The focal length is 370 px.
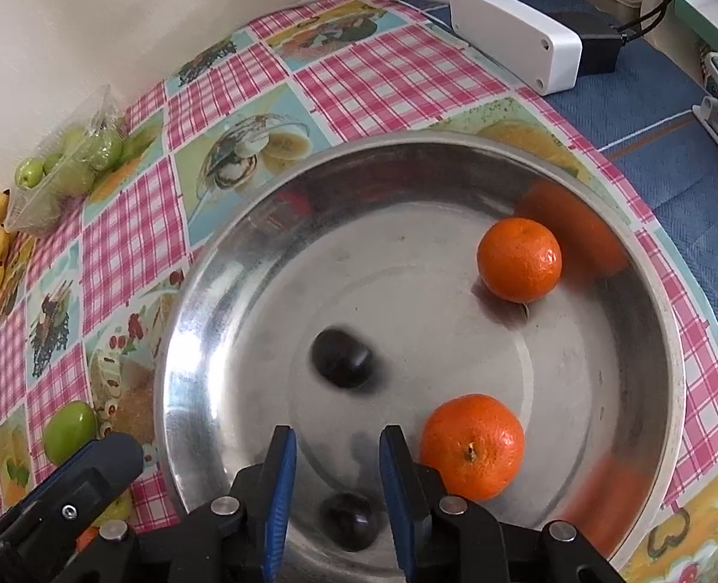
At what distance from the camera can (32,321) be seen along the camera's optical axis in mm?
276

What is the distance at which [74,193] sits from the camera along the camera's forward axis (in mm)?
301

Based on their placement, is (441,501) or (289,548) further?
(289,548)

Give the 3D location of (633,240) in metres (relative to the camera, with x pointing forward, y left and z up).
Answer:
(0.122, -0.115, 0.026)

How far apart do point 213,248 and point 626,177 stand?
0.23m

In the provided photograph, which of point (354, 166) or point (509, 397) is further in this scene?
point (354, 166)

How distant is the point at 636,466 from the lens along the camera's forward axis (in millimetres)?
101

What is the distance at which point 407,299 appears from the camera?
0.17 metres

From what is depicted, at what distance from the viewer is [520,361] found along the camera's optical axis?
0.492ft

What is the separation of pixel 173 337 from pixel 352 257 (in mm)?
100

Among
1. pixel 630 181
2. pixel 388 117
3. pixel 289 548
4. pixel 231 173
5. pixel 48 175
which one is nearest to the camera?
pixel 289 548

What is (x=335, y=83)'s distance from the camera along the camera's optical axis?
253 millimetres

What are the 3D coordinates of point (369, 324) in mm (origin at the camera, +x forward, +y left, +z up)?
(175, -5, -16)

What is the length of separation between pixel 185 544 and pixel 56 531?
0.06 meters

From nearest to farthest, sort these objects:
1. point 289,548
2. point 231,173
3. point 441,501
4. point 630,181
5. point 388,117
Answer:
1. point 441,501
2. point 289,548
3. point 630,181
4. point 388,117
5. point 231,173

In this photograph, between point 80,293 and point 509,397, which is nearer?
point 509,397

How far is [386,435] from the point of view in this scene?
0.11 meters

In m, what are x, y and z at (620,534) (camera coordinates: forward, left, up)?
(0.086, -0.099, -0.083)

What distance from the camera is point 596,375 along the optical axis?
0.14m

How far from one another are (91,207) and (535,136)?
0.39 meters

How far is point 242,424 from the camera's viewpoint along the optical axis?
171 mm

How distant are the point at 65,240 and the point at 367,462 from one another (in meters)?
0.37

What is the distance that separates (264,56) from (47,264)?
1.036 feet
